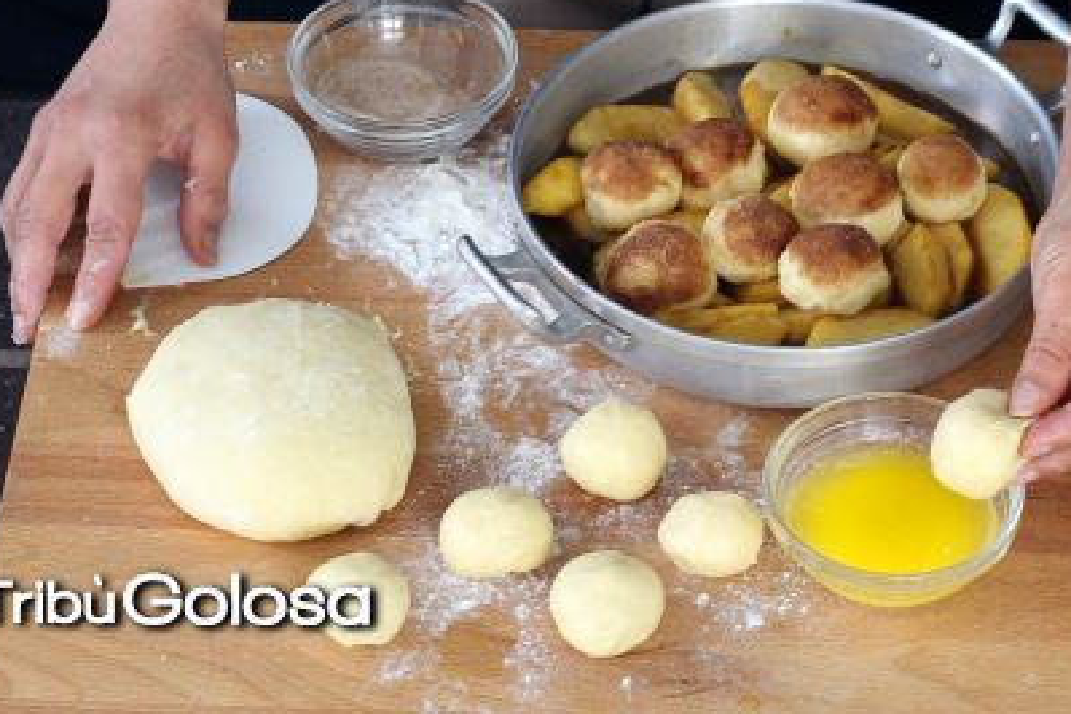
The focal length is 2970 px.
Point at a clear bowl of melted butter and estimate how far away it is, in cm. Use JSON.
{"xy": [881, 503], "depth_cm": 127.7}
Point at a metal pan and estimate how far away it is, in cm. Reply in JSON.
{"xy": [734, 46], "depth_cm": 145.5}
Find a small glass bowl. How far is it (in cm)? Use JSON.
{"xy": [844, 438], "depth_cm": 129.4}
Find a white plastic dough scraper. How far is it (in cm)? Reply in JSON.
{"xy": [250, 205], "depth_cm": 142.9}
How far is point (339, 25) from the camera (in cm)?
151.5
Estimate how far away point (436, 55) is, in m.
1.511
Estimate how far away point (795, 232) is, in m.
1.342
